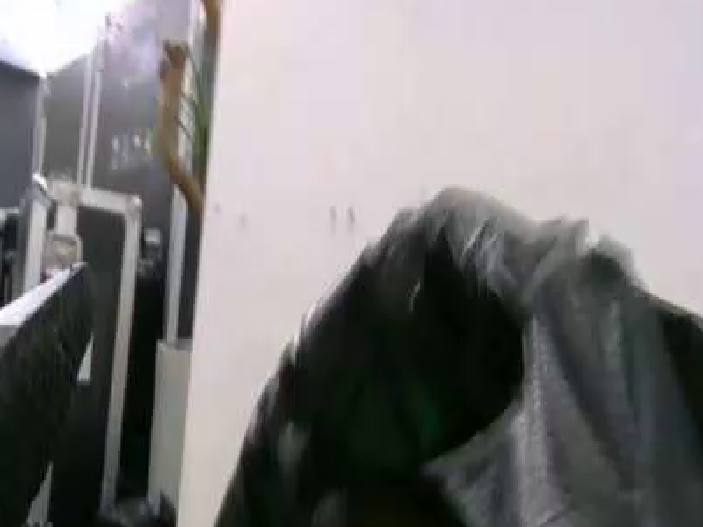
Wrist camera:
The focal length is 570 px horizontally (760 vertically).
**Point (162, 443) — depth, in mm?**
1221 millimeters.

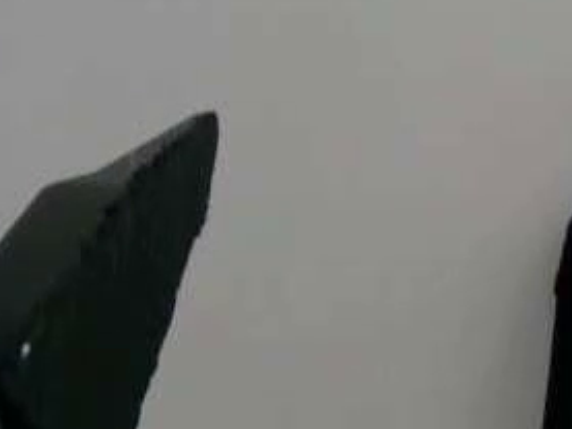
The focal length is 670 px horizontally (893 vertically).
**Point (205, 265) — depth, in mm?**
520 millimeters.

